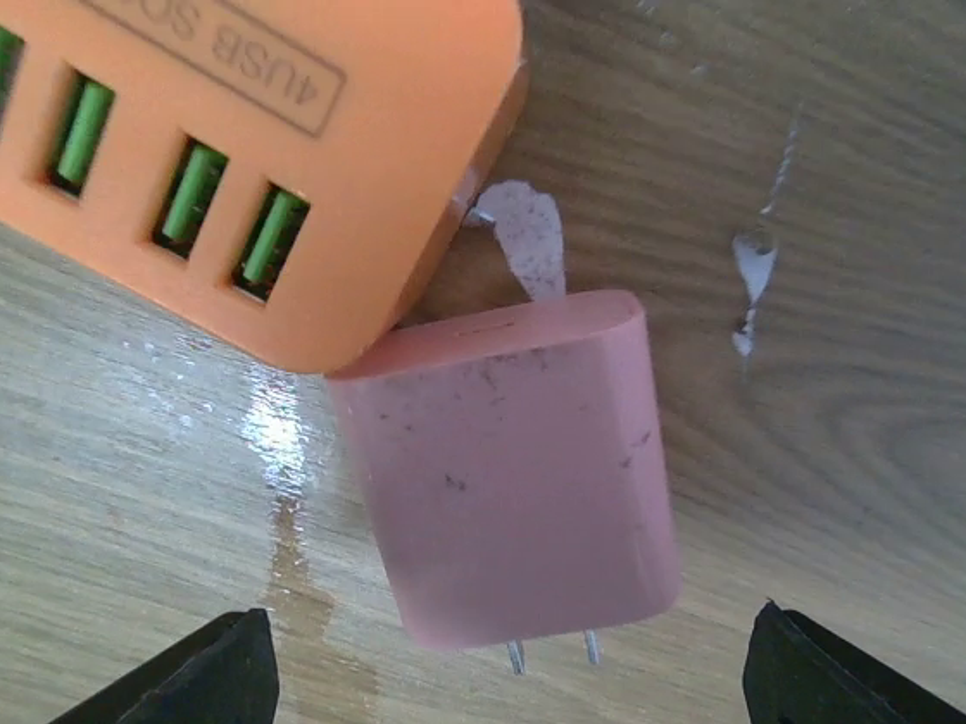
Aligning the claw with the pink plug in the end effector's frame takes 0.2 centimeters left and 3.4 centimeters up.
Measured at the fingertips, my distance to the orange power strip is 6.9 centimeters.
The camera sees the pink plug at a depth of 8.2 centimeters.
